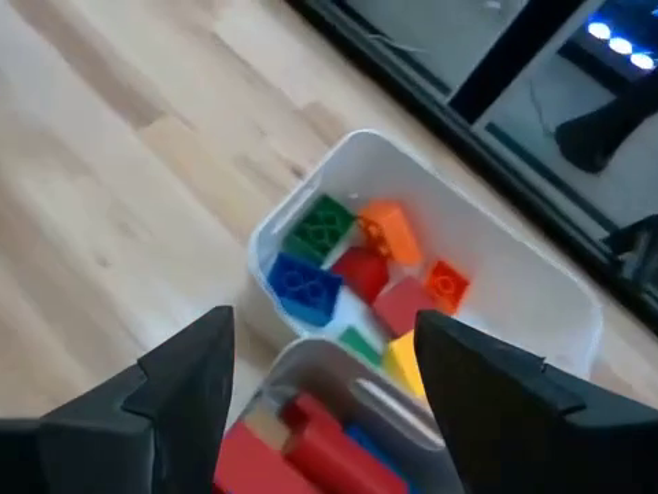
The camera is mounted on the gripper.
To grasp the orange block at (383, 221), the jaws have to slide right.
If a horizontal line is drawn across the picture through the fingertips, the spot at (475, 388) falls below it.
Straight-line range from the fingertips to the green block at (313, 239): 0.201 m.
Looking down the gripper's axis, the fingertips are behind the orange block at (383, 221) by 0.193 m.
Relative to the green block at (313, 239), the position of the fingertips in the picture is lower.
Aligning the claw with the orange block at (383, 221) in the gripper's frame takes 0.053 m to the right and 0.032 m down.
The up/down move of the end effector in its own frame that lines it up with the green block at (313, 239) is 0.046 m down.
